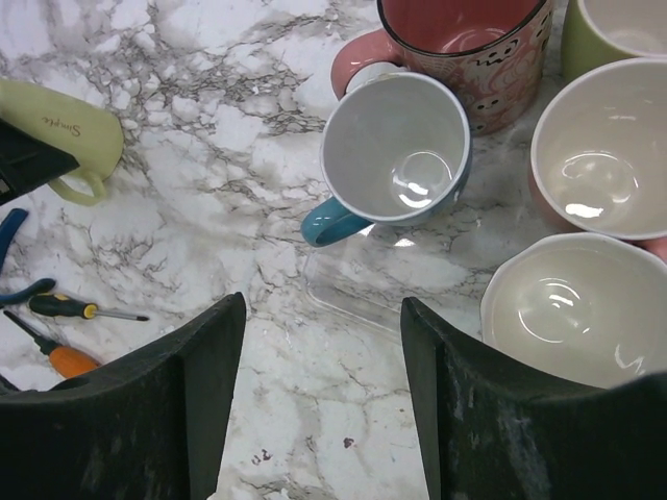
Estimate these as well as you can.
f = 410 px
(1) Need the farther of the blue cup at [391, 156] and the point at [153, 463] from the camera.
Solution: I'd go with the blue cup at [391, 156].
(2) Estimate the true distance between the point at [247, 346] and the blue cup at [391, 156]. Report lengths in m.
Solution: Around 0.21 m, point to point.
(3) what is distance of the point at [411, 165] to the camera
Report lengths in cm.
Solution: It's about 31 cm away.
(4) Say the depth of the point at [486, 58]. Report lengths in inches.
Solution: Approximately 8 in.
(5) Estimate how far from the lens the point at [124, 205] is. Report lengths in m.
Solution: It's roughly 0.43 m from the lens.
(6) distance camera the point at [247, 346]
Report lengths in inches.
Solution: That's 14 in.
